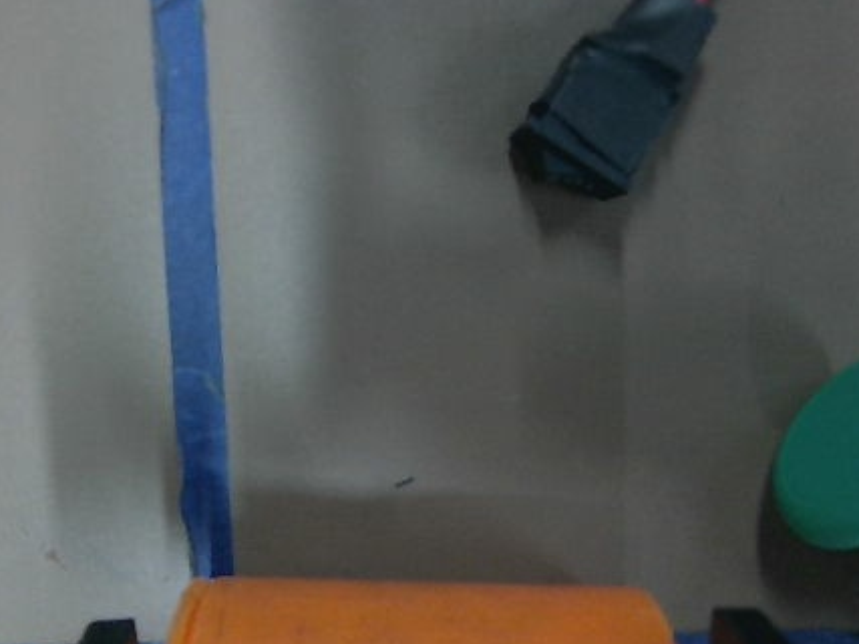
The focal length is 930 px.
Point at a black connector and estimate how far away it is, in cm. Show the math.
Position in the image: (608, 105)
Edges: (565, 58), (669, 124)
Size in the image = sqrt((669 - 565)^2 + (124 - 58)^2) = 123 px
Real size ≈ 2.1 cm
Distance from the camera = focal length * real size / size in the image = 930 * 2.1 / 123 = 15.9 cm
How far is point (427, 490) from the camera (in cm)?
18.0
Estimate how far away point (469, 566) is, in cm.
18.1
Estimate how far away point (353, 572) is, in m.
0.183
